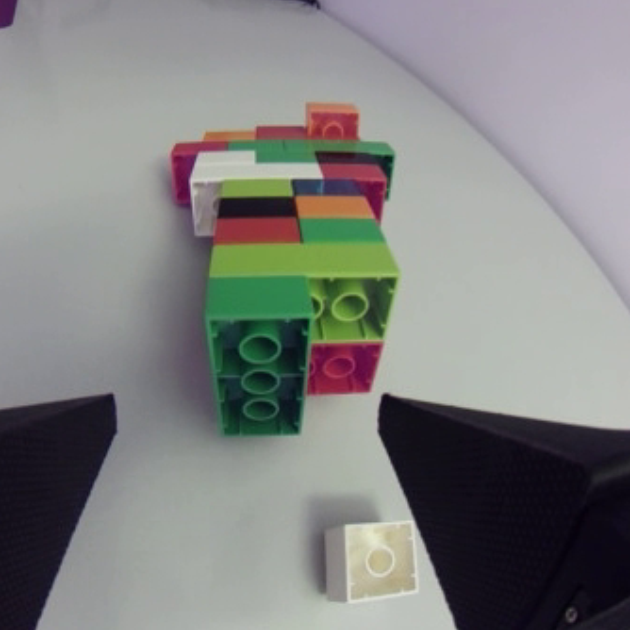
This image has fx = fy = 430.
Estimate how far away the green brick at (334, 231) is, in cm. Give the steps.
Actual size ≈ 3.0 cm
Edges: (300, 231), (380, 231)
Size in pixels = 380 - 300 = 80 px
Distance from the camera = focal length · actual size / size in pixels = 430 · 3.0 / 80 = 16.1 cm
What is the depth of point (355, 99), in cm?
42.3
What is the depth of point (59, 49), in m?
0.35
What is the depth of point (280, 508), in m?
0.16
